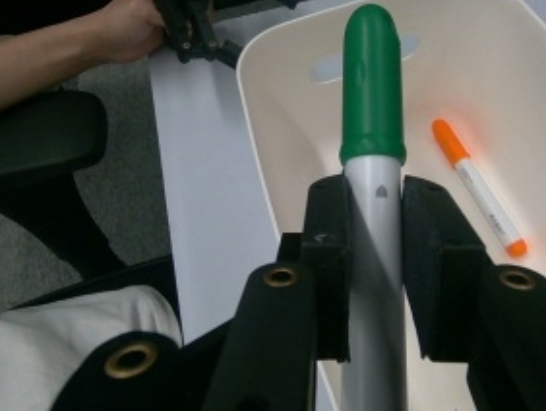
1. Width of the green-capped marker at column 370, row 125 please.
1.6cm
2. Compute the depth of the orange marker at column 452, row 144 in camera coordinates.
35.9cm
